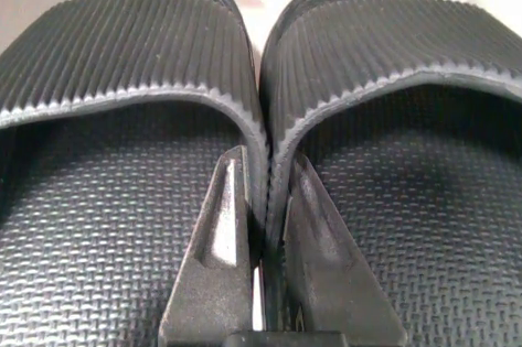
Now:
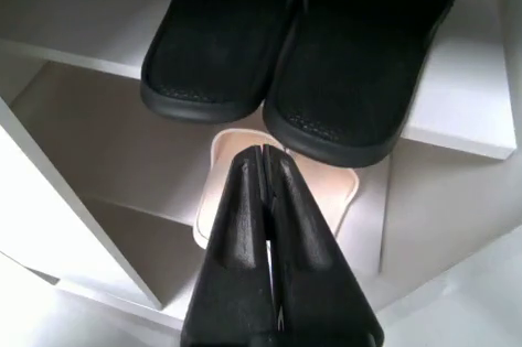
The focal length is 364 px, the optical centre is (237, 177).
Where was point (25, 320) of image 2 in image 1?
out of view
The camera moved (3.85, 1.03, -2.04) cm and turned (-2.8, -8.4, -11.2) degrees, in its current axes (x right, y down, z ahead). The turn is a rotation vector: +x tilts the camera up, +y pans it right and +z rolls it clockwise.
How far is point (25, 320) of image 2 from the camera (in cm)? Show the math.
Match in image 1: out of view, so can't triangulate
Depth by eye ~ 81.4 cm
